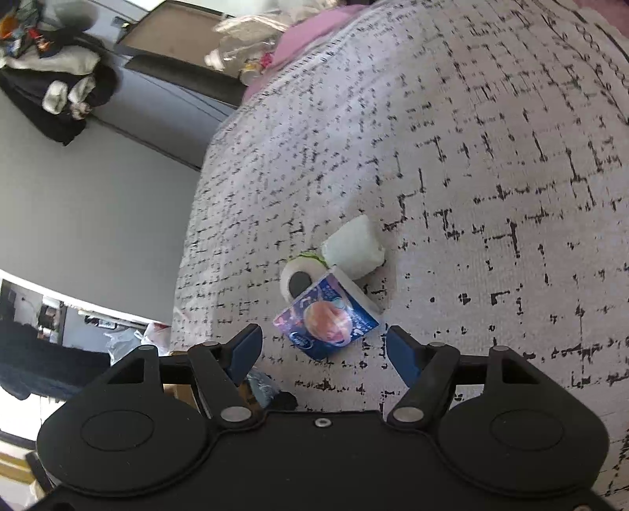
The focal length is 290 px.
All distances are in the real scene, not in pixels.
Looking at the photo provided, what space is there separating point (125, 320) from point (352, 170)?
58.52 inches

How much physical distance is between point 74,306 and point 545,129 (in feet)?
6.42

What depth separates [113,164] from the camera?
1.18m

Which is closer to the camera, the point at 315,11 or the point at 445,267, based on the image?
the point at 445,267

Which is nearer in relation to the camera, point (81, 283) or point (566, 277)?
point (566, 277)

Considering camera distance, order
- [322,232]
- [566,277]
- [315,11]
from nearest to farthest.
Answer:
[566,277] → [322,232] → [315,11]

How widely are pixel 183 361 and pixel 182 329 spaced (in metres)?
0.44

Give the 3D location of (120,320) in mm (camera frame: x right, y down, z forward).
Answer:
(-1071, 320, 1256)

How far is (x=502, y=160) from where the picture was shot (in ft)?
0.56

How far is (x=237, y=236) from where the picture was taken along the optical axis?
41.4 centimetres

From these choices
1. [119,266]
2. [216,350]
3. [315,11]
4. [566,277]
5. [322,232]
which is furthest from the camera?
[119,266]

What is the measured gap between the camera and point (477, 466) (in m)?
0.04

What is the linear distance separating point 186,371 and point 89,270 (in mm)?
1409

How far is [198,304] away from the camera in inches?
17.75

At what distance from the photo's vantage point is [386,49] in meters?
0.29

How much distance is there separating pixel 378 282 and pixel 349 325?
4.2 centimetres

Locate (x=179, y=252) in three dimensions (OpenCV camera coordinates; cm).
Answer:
(-76.6, -3.9, 143.1)

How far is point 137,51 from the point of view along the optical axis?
0.52m

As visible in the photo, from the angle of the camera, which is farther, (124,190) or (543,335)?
(124,190)

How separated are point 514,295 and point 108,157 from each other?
66.49 inches

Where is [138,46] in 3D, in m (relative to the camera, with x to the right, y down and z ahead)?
(-0.509, -0.591, 0.524)

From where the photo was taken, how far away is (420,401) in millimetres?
61

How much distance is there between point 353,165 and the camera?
0.893ft
